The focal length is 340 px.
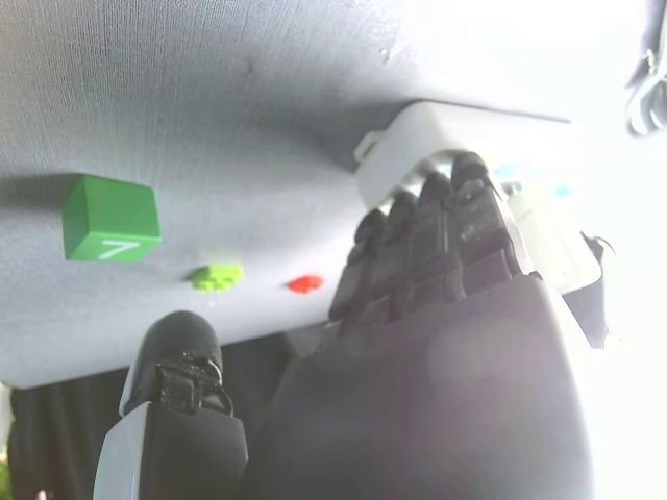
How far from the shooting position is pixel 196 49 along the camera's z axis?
13.6cm

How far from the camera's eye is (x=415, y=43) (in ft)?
0.548

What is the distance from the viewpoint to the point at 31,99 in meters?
0.132

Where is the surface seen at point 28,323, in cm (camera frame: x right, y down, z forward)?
(-33.3, 6.6, 33.9)

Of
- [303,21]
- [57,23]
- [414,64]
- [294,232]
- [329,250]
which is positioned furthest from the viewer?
[329,250]

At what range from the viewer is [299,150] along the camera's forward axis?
21.7 centimetres

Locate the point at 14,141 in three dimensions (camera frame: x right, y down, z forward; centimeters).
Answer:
(-15.0, -5.3, 14.5)

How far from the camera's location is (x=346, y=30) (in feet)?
0.490

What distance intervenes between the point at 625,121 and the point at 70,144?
42.5 centimetres

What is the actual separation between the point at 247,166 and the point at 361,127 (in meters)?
0.076

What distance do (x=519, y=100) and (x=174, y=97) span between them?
0.221 meters

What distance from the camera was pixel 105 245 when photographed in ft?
0.603

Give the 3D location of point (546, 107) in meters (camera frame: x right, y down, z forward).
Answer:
(0.149, -0.117, 0.258)

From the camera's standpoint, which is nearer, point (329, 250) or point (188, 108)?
point (188, 108)

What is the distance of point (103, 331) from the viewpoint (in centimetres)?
44.3

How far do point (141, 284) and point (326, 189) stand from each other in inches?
8.54

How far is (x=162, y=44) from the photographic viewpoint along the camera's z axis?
13.0 centimetres

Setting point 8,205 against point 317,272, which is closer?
point 8,205

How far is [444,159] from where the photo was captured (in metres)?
0.194

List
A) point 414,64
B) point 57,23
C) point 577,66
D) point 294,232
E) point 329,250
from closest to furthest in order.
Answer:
point 57,23 → point 414,64 → point 577,66 → point 294,232 → point 329,250

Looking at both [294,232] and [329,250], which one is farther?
[329,250]

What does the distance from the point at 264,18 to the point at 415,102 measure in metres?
0.105

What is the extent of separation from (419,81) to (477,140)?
48mm
